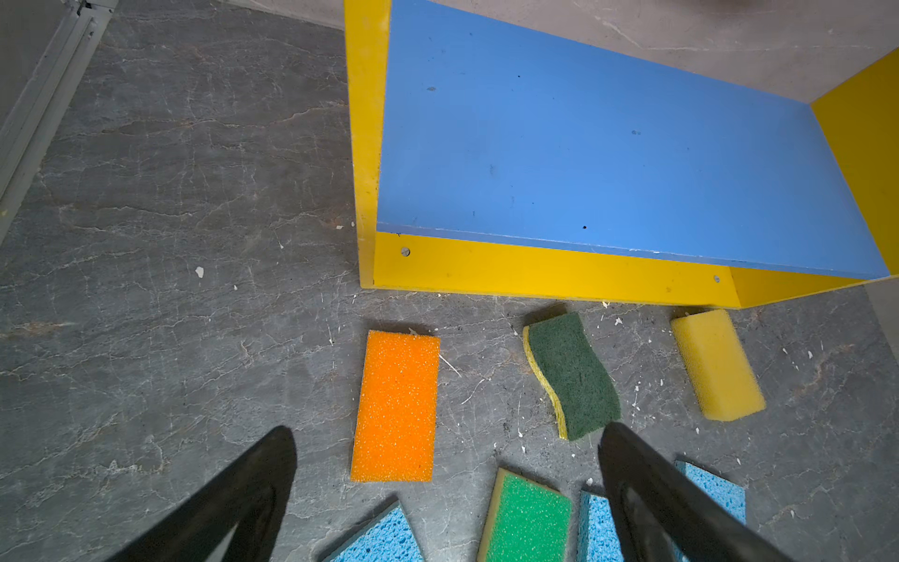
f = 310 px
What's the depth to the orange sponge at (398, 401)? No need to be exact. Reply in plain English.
Somewhere near 280 millimetres.
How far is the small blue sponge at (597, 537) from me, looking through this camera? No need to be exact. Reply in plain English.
288 millimetres from the camera.
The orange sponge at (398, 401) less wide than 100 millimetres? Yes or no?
Yes.
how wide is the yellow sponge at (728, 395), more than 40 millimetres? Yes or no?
Yes.
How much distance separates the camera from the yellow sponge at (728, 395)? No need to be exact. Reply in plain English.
The yellow sponge at (728, 395) sits about 356 millimetres away.
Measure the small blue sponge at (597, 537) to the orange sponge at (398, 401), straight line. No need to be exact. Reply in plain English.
Somewhere around 218 millimetres.
